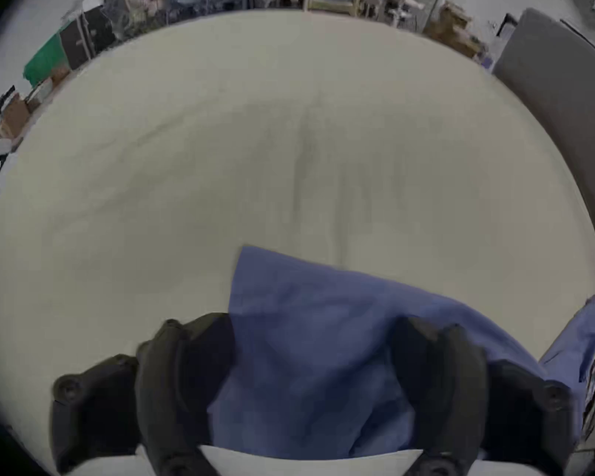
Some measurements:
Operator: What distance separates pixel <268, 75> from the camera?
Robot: around 21.2 cm
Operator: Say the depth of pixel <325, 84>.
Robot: around 20.6 cm
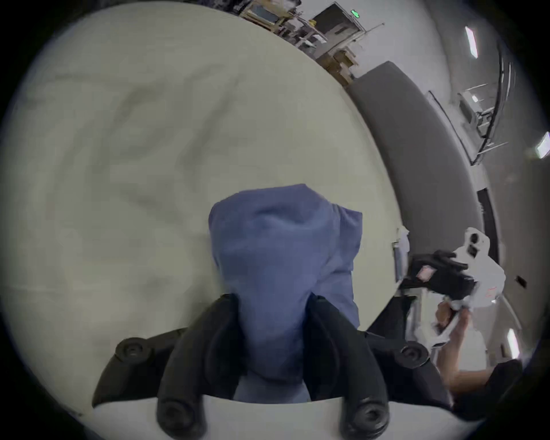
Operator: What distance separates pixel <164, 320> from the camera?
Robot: around 10.4 cm
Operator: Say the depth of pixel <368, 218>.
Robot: around 39.6 cm
